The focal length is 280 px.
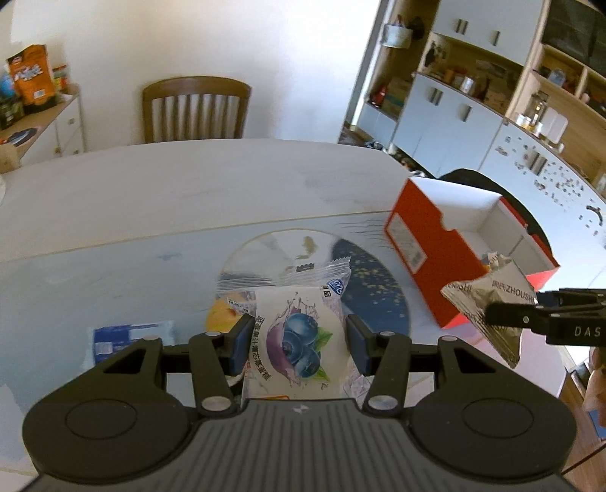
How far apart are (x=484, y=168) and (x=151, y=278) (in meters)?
2.273

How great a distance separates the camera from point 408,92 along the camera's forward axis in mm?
2293

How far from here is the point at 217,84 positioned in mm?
975

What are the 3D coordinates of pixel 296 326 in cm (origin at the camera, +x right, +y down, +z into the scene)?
(-0.2, 3.5, 13.3)

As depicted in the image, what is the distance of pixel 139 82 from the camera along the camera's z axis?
863 mm

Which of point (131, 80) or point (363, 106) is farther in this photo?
point (363, 106)

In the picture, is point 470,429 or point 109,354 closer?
point 470,429

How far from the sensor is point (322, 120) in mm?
1356

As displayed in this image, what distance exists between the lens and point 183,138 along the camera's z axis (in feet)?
3.651

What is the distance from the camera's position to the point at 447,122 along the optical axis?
6.509ft

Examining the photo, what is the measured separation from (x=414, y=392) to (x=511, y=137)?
2103 mm

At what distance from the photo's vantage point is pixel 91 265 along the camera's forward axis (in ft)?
0.971

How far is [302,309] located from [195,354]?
0.065 m

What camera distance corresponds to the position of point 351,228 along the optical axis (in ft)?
1.521

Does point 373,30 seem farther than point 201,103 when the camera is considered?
Yes

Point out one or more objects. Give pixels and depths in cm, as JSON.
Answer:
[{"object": "yellow packet", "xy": [224, 314], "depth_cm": 24.7}, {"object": "open red box", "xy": [424, 257], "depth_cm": 38.4}, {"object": "pale table", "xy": [189, 197], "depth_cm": 43.1}]

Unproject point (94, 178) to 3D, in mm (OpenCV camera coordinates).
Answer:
(-386, -139, 417)

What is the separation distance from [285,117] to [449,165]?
1.556 m
